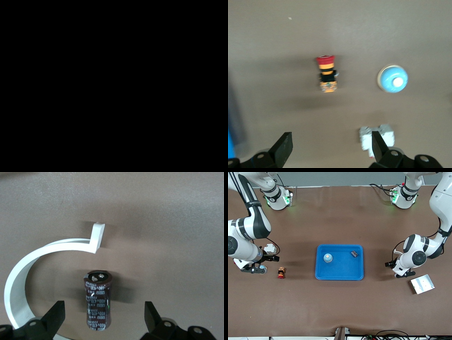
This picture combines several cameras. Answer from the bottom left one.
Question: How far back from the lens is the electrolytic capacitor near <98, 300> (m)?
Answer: approx. 0.136 m

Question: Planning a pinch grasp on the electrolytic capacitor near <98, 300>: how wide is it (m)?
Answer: approx. 0.024 m

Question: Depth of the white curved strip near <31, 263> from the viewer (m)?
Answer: approx. 0.138 m

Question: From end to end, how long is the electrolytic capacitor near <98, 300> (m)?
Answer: approx. 0.067 m

